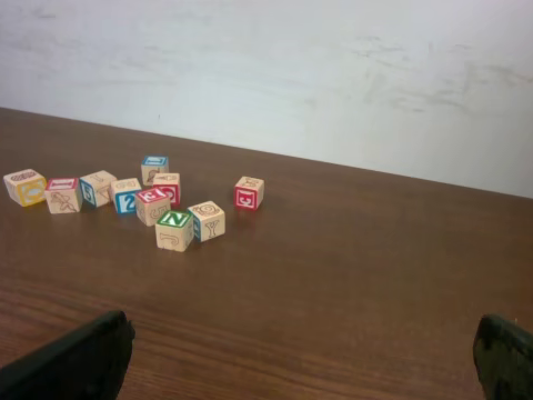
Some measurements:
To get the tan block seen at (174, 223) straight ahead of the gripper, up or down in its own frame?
down
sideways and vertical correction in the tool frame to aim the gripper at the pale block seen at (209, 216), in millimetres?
101 to the left, 108 down
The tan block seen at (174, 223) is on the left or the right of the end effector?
left
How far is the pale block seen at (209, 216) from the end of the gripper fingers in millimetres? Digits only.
313
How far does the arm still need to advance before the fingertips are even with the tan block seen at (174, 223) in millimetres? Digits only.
255
